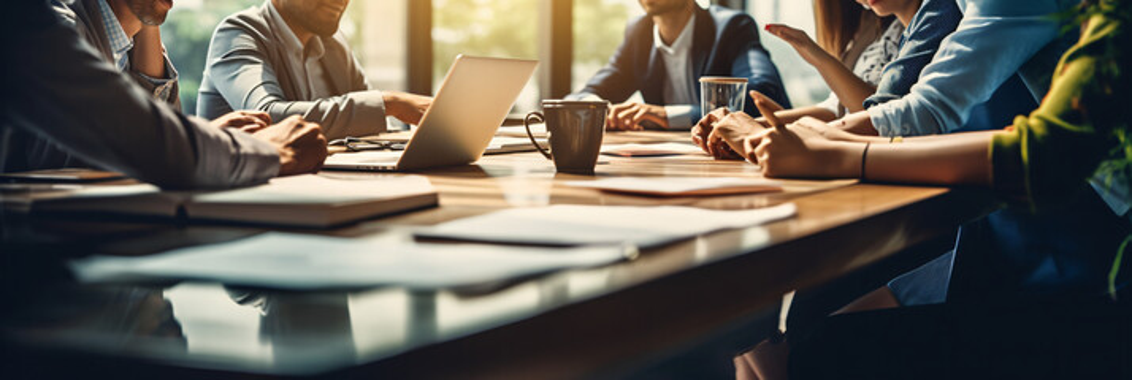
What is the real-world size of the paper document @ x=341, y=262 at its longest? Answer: Best guess, 34.7 cm.
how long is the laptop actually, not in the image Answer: I make the laptop about 25.4 cm.
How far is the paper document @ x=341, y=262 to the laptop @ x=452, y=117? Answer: That's roughly 54.4 cm.
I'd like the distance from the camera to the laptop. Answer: I'd estimate 131.7 cm.
